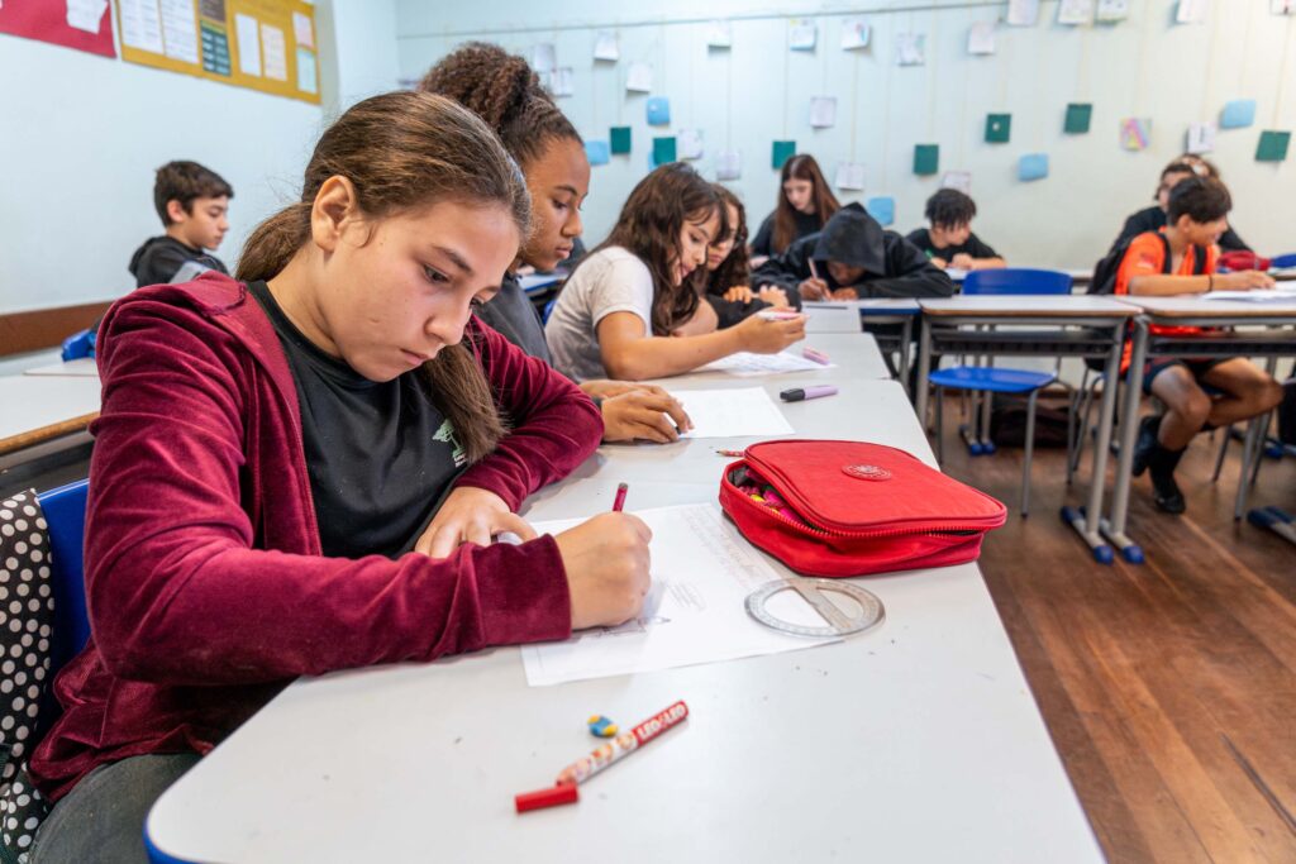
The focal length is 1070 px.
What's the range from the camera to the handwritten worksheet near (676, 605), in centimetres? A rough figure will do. 77 centimetres
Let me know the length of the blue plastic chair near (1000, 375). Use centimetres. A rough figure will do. 68 centimetres
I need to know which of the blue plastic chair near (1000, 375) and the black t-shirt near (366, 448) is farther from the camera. the blue plastic chair
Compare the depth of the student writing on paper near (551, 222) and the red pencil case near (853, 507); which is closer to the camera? the red pencil case
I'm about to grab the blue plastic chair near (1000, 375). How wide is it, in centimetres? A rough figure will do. 34 centimetres
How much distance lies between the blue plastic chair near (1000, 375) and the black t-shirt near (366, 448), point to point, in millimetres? 2396 millimetres
